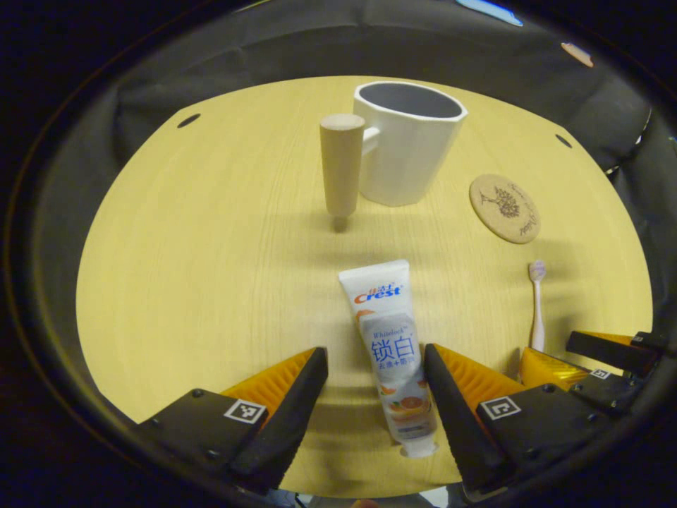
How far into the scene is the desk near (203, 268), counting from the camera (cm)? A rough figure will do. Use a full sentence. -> The z-distance from the camera to the desk near (203, 268) is 18cm.
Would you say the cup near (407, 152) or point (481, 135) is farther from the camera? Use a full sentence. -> Of the cup near (407, 152) and point (481, 135), the camera is farther from point (481, 135).
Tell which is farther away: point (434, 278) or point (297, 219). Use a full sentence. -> From the camera's viewpoint, the farther of point (434, 278) and point (297, 219) is point (297, 219).
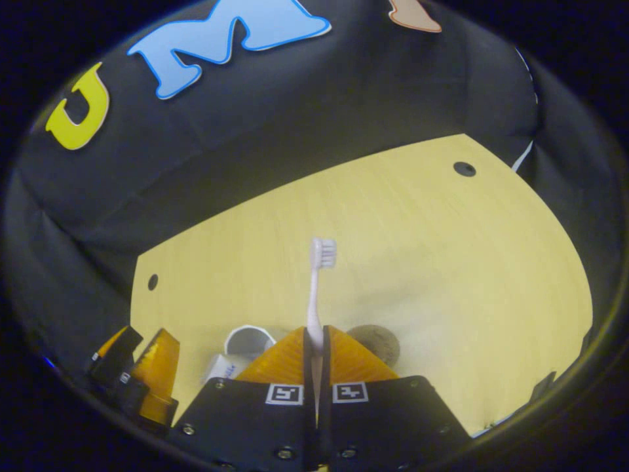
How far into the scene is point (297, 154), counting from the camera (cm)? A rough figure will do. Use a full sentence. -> The z-distance from the camera to point (297, 154) is 44cm.
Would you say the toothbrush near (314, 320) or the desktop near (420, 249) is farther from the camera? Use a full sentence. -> Of the toothbrush near (314, 320) and the desktop near (420, 249), the camera is farther from the desktop.
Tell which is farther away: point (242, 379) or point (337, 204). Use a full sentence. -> From the camera's viewpoint, the farther of point (242, 379) and point (337, 204) is point (337, 204).
